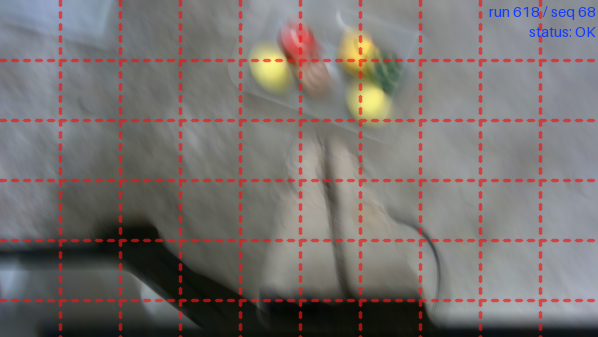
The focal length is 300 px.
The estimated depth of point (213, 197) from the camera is 56 centimeters.
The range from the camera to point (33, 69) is 58 centimeters.
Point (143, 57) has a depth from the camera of 56 centimeters.
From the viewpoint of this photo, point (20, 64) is 58 centimeters away.
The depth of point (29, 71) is 58 centimeters.
